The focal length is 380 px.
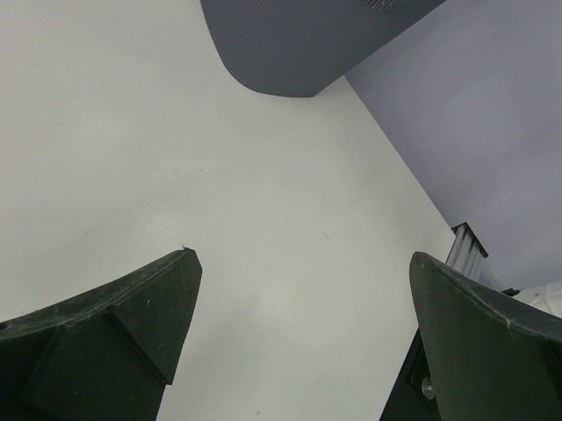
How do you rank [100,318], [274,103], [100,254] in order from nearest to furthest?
1. [100,318]
2. [100,254]
3. [274,103]

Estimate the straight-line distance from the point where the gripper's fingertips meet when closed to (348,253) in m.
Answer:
0.411

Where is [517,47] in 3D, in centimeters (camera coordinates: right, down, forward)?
(39.3, -27.1, 59.8)

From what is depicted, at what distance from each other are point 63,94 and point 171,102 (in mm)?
111

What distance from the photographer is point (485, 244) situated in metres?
0.789

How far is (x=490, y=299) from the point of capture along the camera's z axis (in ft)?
0.291

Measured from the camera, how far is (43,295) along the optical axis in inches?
12.67

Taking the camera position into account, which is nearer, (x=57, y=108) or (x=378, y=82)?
(x=57, y=108)

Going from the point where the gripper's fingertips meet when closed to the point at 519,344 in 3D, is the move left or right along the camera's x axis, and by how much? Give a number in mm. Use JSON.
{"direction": "right", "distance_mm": 34}

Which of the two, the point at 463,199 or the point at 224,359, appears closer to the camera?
the point at 224,359

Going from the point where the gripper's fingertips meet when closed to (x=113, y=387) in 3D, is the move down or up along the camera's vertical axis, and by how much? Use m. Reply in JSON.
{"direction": "down", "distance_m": 0.023}

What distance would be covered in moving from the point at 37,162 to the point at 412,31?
2.030ft

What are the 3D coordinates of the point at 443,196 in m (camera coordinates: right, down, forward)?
(0.347, -0.029, 0.786)

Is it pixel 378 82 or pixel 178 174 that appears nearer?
pixel 178 174

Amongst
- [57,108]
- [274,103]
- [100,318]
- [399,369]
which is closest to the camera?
[100,318]

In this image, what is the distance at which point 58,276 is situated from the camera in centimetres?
33.2

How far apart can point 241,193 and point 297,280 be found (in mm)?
128

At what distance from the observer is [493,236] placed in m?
0.771

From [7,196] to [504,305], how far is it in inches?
14.77

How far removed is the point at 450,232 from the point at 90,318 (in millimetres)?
766

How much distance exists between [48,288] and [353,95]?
0.582 meters

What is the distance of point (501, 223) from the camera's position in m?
0.749

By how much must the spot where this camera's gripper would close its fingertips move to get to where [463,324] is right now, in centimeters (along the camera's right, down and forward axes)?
(3.6, 1.0, -5.9)

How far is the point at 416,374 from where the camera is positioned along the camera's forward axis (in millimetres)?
533

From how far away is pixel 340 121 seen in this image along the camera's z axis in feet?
2.150

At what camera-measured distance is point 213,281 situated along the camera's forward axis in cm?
41.0

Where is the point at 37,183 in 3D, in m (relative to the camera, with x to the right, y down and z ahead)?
(-0.211, -0.023, 0.350)
